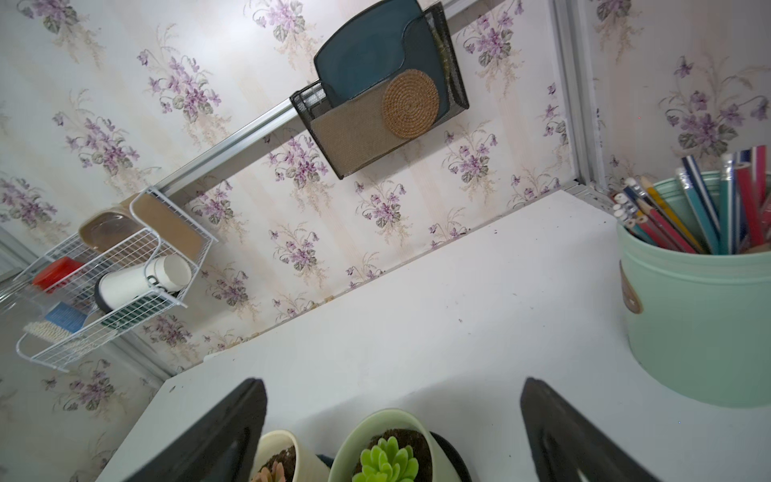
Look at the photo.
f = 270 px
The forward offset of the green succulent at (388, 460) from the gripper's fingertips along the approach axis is 7 cm.
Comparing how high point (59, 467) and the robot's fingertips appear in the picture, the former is lower.
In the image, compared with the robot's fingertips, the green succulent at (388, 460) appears lower.
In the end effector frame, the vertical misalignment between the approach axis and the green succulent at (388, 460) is 17 cm down.
